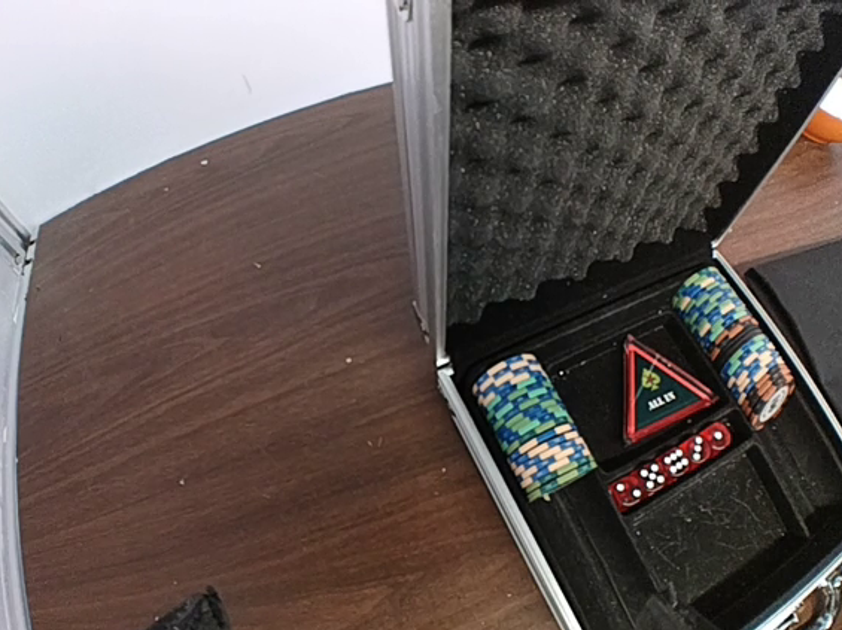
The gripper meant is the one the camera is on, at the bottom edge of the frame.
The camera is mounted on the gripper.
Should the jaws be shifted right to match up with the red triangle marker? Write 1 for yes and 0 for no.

1

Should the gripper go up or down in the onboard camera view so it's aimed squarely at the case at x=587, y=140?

Camera frame says up.

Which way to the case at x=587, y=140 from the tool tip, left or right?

Right, that's it.

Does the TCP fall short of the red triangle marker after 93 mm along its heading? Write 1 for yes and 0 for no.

1

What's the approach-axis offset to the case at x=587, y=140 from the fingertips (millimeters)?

The case at x=587, y=140: 120 mm.

